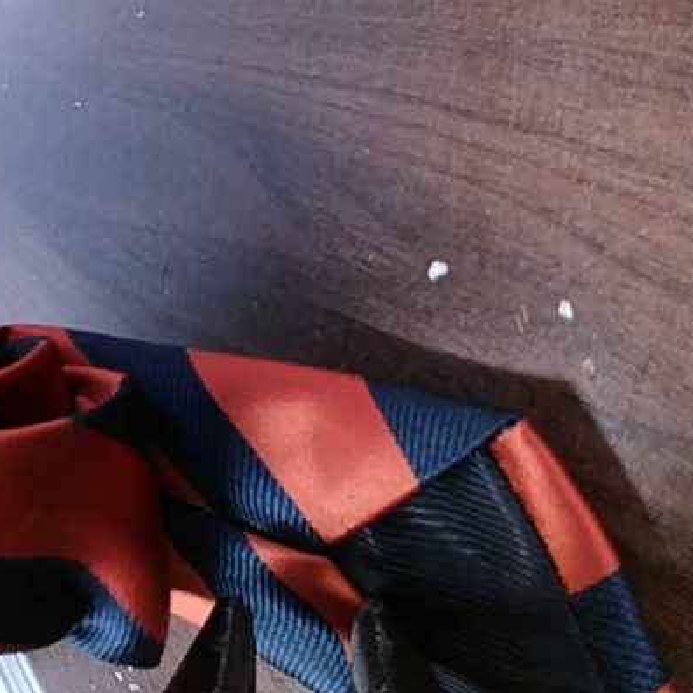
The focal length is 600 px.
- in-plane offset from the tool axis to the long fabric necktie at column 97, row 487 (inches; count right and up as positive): -1.2, 1.2
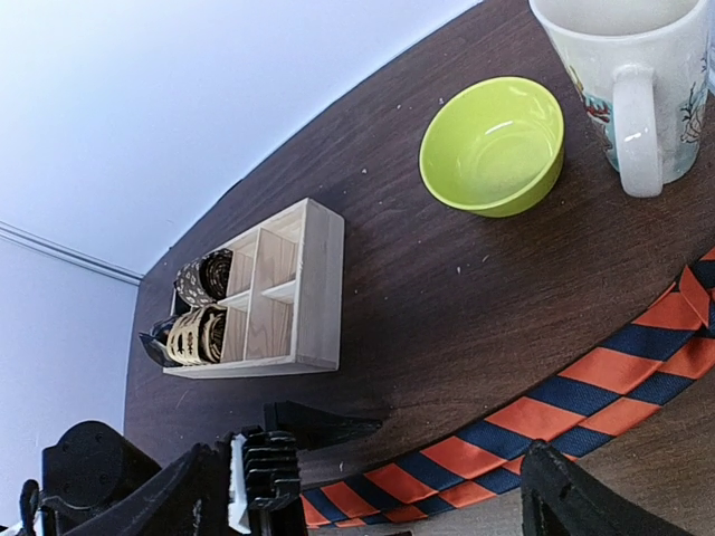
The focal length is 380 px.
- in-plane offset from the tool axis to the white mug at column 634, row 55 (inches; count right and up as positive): 4.2, 4.7
